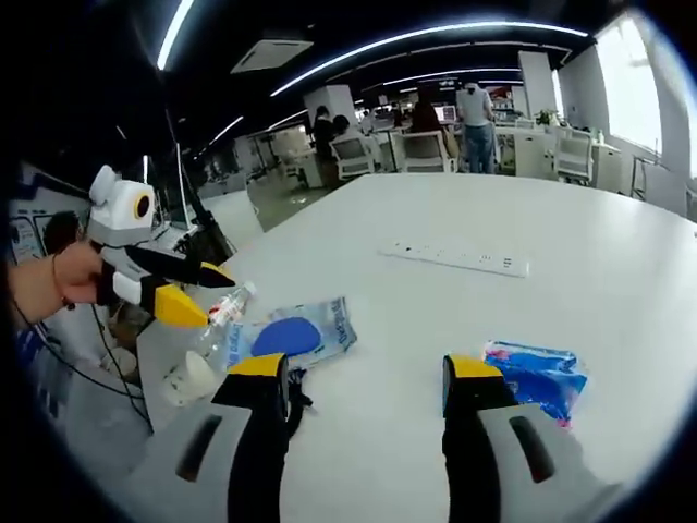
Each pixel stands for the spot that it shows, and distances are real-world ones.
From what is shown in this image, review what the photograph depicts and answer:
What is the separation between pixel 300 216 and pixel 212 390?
2.141ft

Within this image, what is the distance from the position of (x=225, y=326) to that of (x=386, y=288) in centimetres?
28.4

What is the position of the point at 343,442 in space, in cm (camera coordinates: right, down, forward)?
(-1.7, 19.4, 17.8)

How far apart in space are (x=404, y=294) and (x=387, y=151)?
3.584 m

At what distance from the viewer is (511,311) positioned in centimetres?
26.4

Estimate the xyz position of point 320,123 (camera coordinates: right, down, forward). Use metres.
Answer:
(-0.600, -2.020, 3.101)

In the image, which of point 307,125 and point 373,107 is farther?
point 307,125

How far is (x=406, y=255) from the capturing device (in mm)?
441

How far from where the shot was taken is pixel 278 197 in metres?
4.407

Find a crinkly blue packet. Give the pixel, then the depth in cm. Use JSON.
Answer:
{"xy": [536, 375], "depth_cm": 15.5}

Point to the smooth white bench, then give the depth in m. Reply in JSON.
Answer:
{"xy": [523, 218], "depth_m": 0.450}

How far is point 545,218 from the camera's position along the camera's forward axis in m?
0.427

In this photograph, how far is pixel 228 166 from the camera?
4393 mm

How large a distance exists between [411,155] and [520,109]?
13.625 feet

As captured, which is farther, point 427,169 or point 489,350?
point 427,169

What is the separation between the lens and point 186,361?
0.747ft

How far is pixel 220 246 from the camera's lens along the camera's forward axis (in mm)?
728

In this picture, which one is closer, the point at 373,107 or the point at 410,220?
the point at 410,220

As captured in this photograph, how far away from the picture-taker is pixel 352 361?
270mm
